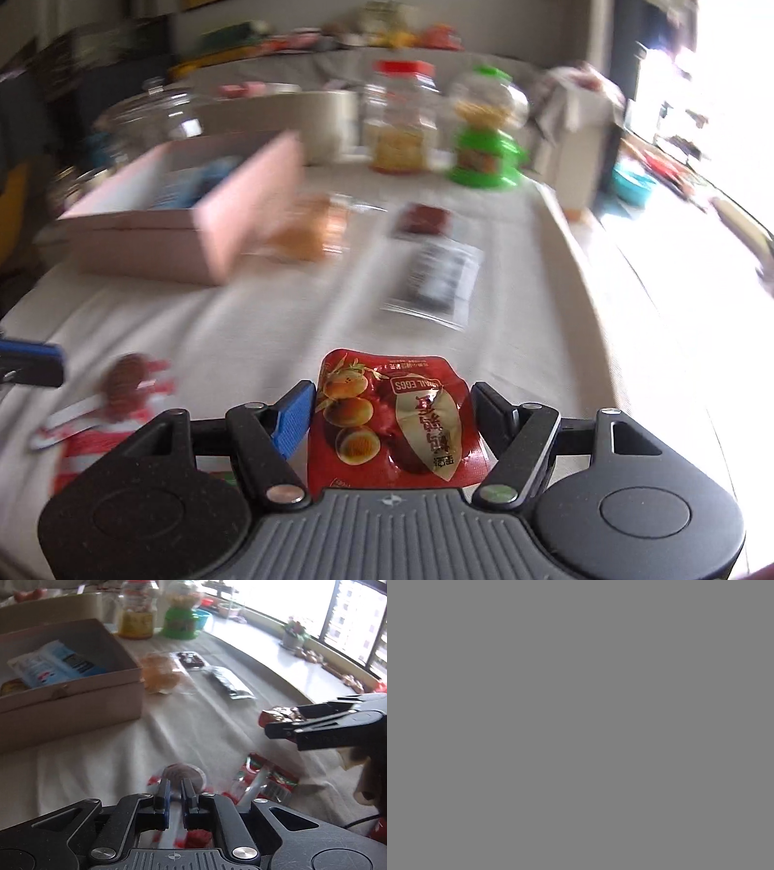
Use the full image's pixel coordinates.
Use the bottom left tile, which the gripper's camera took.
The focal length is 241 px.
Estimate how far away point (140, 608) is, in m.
0.457
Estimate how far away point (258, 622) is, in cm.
291.0
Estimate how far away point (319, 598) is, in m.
2.146
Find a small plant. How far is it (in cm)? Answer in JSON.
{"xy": [295, 634], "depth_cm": 230.3}
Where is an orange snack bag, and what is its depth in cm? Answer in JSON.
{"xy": [161, 671], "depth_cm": 32.4}
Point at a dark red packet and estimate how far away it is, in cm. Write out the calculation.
Pixel: (190, 658)
Edges: (178, 660), (204, 660)
Apparent size = 204 - 178 = 26 px
Physical size ≈ 4.7 cm
Distance = focal length · physical size / apparent size = 241 · 4.7 / 26 = 43.6 cm
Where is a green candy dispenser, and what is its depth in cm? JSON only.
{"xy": [181, 610], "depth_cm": 50.1}
